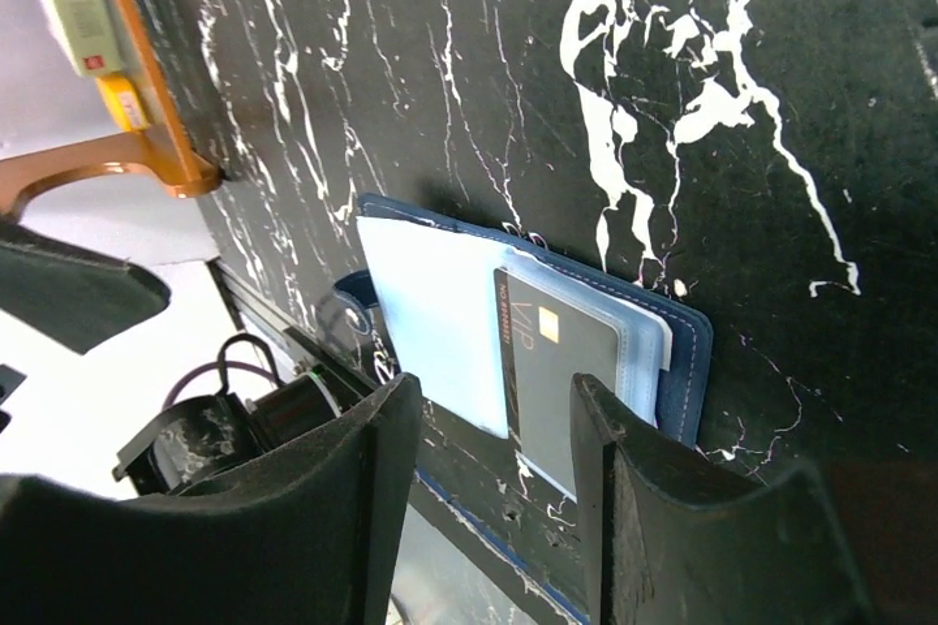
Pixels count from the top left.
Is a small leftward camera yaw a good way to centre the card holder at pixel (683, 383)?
no

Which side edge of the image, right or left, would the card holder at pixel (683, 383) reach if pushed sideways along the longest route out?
left

